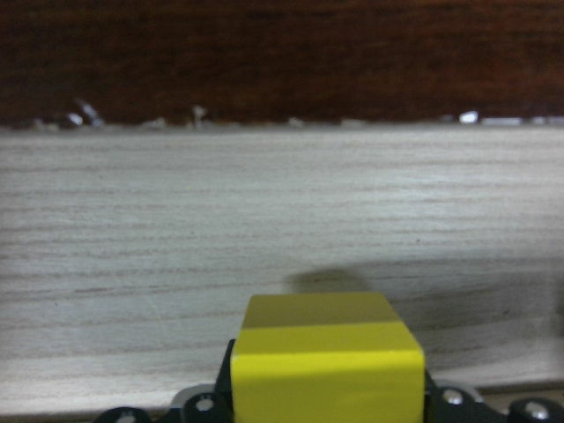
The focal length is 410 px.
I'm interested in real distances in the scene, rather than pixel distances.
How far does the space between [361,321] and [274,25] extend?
3.43 inches

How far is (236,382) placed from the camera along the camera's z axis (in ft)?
0.344

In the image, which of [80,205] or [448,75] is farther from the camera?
[80,205]

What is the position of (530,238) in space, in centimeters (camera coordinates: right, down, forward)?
(10.6, 1.1, 17.5)

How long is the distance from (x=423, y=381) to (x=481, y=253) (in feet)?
0.287

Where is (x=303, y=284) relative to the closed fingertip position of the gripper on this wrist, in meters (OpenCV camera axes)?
(-0.004, -0.028, 0.011)

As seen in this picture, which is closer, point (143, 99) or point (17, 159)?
point (143, 99)

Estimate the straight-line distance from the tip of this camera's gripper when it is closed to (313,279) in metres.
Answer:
0.032

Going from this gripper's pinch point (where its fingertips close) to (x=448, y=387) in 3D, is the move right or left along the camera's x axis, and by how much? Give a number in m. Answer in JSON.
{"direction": "right", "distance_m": 0.032}

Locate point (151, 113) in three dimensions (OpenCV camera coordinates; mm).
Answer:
(-25, -19, 77)

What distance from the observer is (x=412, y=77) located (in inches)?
3.11

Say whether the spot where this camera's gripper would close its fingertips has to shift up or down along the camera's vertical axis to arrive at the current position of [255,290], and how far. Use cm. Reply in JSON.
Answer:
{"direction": "up", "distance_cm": 2.5}

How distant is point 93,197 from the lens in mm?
164

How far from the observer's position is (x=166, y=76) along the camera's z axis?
0.077 meters

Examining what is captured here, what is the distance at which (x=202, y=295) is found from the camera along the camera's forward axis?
170 millimetres

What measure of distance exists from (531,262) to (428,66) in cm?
13.4

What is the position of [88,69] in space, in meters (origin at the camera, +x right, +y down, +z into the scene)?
(-0.036, -0.027, 0.076)

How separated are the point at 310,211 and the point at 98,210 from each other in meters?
0.086

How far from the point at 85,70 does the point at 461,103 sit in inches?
2.83

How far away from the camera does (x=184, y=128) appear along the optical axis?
0.256 ft

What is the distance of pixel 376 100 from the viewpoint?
79 millimetres

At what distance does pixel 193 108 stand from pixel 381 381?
8.1 cm

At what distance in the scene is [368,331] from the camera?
11.8cm

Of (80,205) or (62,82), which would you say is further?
(80,205)

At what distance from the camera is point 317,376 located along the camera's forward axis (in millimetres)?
105
